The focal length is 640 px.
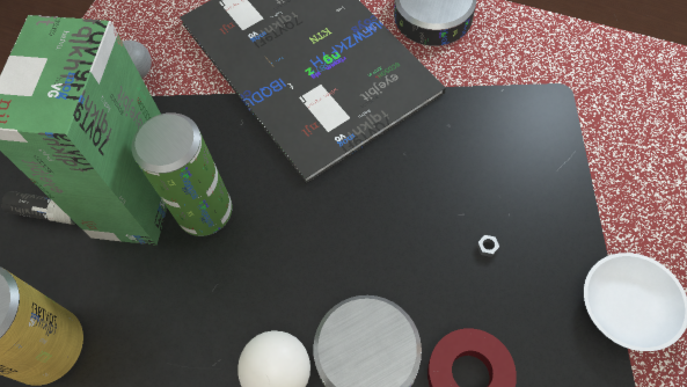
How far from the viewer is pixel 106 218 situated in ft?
1.774

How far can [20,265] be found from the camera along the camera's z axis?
0.585m

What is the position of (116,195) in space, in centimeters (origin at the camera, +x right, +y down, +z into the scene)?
(-17.6, 0.1, 49.3)

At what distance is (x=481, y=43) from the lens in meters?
0.677

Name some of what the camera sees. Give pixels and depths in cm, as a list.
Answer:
- can (182,173): 48.2 cm
- ball (273,369): 48.2 cm

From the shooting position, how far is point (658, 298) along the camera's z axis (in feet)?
1.786

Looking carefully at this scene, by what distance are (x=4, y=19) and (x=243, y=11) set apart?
1218 millimetres

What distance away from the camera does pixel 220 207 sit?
1.850ft

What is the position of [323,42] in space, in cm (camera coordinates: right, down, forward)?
(-2.1, -16.0, 67.0)

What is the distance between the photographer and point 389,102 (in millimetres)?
634

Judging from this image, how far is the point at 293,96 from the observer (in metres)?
0.641

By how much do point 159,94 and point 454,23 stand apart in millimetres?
315

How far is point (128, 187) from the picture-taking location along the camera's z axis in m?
0.512
